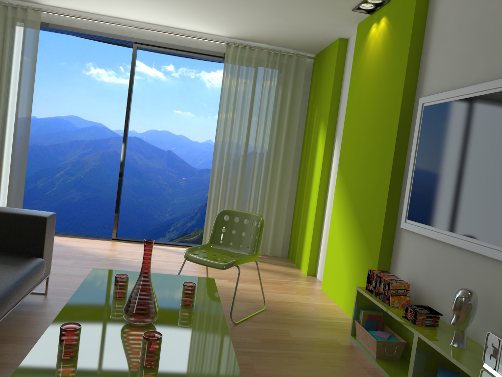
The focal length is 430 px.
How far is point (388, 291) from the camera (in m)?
2.851
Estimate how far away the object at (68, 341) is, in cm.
165.8
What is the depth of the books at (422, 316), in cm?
252.6
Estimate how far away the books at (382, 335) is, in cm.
291.7
